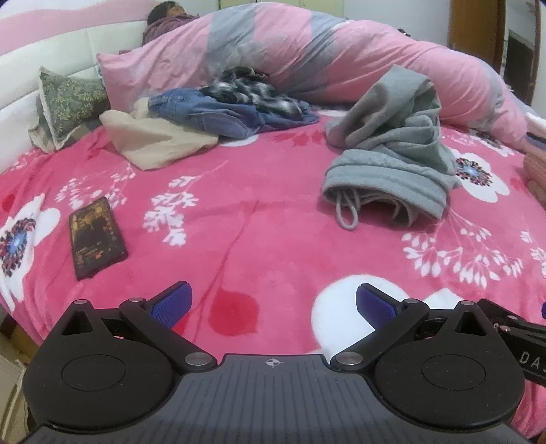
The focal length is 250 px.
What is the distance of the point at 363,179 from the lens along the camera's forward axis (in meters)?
0.303

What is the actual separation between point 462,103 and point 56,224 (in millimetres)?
1065

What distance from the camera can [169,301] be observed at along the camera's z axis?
0.366ft

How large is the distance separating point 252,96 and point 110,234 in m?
0.430

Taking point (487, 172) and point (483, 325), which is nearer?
point (483, 325)

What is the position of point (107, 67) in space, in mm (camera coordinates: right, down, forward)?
(-447, -420, 476)

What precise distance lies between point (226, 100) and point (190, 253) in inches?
14.03

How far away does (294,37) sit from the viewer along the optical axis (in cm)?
54.9

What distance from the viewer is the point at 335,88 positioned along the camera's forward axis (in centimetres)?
64.8

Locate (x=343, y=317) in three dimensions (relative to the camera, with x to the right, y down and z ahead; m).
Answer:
(0.063, 0.084, 0.216)

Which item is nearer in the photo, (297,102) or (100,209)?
(100,209)

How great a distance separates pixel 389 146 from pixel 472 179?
0.253 m

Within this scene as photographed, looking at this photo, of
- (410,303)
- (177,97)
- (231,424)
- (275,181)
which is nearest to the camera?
(231,424)

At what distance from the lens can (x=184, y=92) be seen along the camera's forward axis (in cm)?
47.8

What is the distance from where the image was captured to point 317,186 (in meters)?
0.380

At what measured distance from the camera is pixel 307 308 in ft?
0.734

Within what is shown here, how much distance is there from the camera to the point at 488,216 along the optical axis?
0.333 m

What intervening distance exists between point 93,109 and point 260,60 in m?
0.522

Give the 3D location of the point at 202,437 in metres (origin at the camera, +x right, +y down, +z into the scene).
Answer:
(-0.014, 0.042, 0.036)

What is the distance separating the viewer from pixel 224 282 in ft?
0.804

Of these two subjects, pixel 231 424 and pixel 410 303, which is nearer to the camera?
pixel 231 424

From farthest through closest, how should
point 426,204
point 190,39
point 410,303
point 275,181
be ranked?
1. point 190,39
2. point 275,181
3. point 426,204
4. point 410,303

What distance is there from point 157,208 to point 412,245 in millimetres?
342
